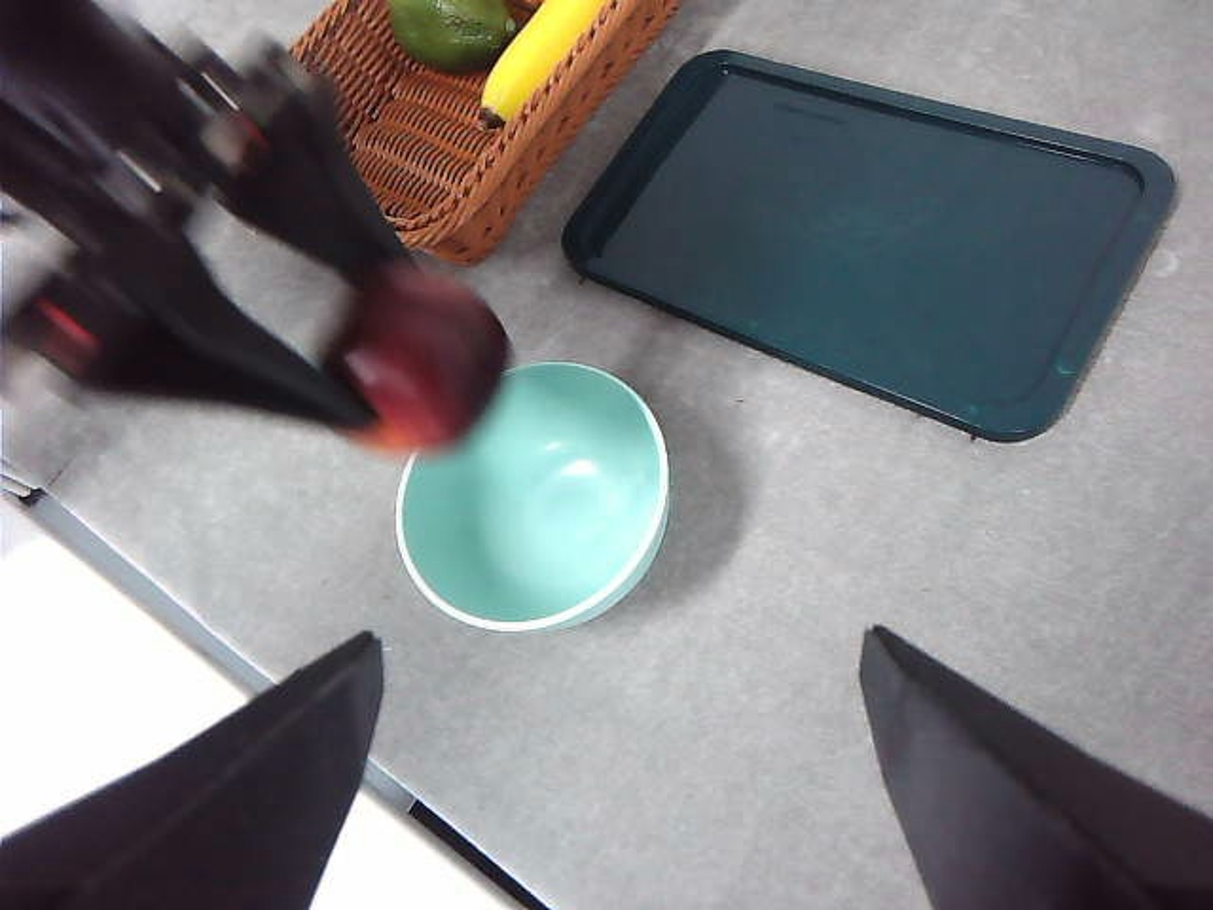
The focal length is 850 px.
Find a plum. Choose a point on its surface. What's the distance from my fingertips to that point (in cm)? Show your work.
Where the fingertips would meet: pixel (628, 657), depth ≈ 12.3 cm
Plum: pixel (421, 353), depth ≈ 23.6 cm
Forward = object depth − fingertip depth = 23.6 − 12.3 = 11.3 cm
Right of the fingertips ≈ -5.6 cm
Down from the fingertips ≈ -5.7 cm
Straight-line distance = √(forward² + right² + down²) = √(11.3² + (-5.6)² + (-5.7)²) = 13.8 cm
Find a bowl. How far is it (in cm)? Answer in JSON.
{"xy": [533, 503], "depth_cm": 39.6}
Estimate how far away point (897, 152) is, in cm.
43.7
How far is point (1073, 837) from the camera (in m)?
0.07
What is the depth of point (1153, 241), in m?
0.38
